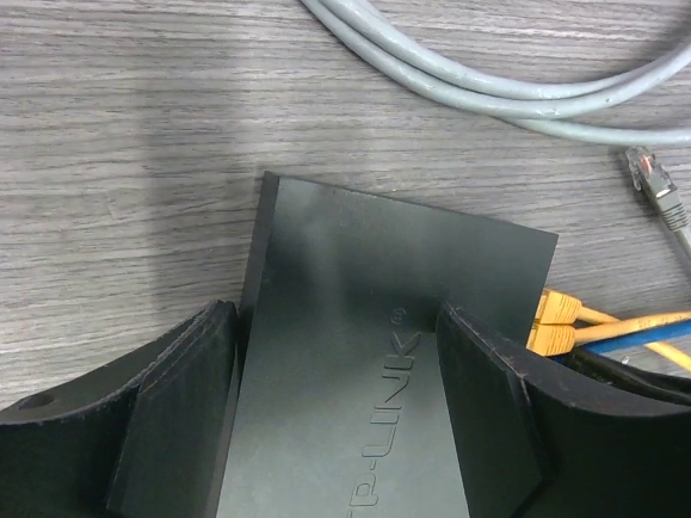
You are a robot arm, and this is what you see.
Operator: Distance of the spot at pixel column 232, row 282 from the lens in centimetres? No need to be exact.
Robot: 15 centimeters
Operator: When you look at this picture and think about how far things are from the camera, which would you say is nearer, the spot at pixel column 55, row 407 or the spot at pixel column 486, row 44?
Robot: the spot at pixel column 55, row 407
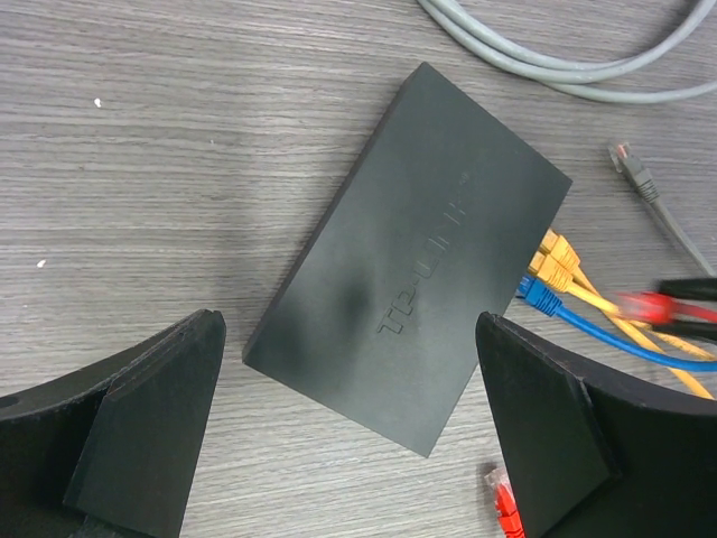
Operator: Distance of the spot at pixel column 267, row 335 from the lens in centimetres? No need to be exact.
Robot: 18 centimeters
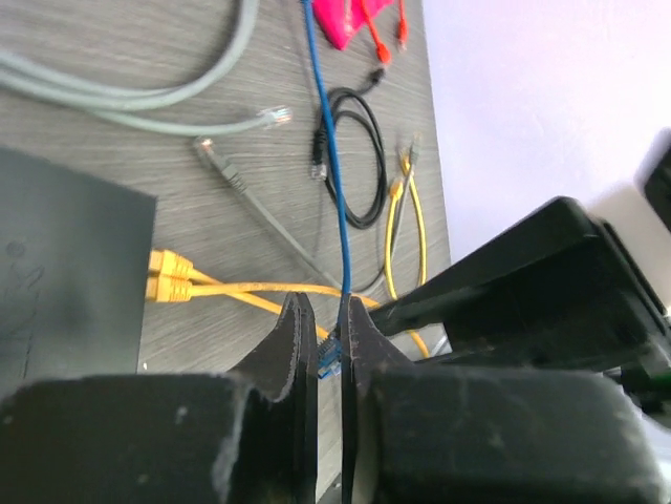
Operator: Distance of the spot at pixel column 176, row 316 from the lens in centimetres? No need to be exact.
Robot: 23 centimeters
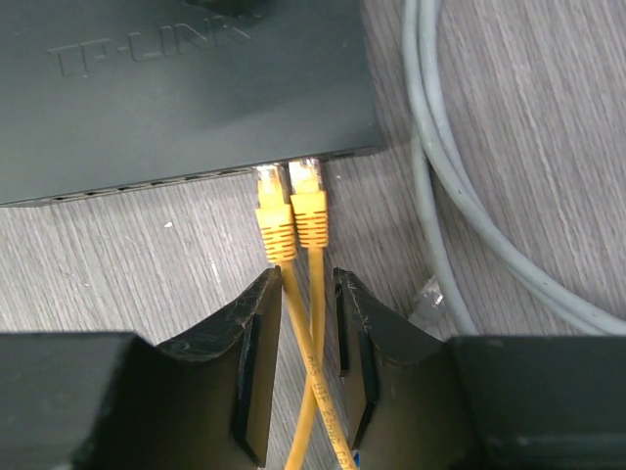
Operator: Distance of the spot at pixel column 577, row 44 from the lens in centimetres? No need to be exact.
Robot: 15 centimeters
